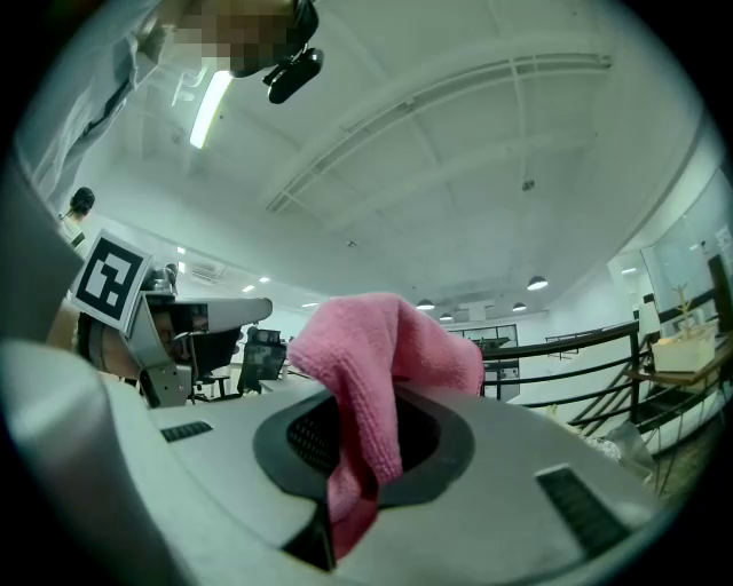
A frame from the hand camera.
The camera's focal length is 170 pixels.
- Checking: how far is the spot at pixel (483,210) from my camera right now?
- roughly 2.87 metres
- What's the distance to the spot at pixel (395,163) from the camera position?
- roughly 2.23 metres
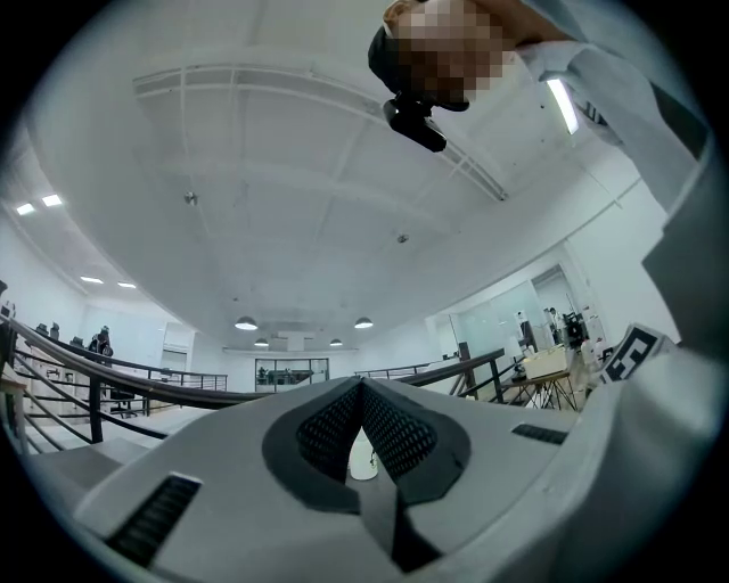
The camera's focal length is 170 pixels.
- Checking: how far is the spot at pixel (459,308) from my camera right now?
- roughly 4.89 metres
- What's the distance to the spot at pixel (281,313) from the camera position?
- roughly 5.86 metres
